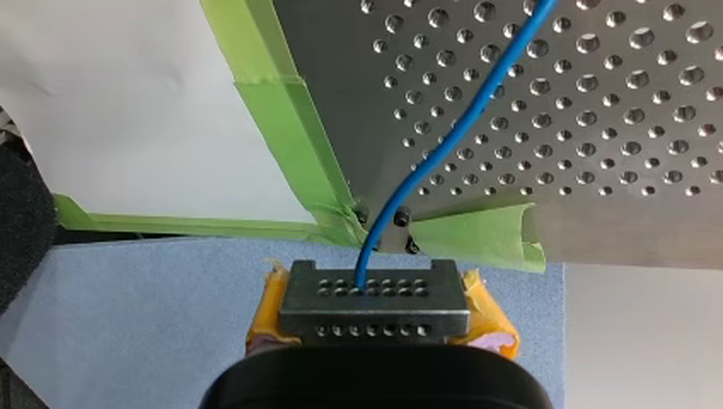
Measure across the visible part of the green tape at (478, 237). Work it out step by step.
Actual size ~ 7.2 cm
Edge pixels: (415, 238), (520, 238)
Size in the image = 520 - 415 = 105 px
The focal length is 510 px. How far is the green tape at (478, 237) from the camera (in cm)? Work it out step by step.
Depth = focal length * actual size / size in the image = 510 * 7.2 / 105 = 35.0 cm
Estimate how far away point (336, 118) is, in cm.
29.3
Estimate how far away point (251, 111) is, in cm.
30.8
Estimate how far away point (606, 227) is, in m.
0.306
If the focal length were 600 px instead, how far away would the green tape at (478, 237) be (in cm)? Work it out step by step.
Depth = focal length * actual size / size in the image = 600 * 7.2 / 105 = 41.1 cm
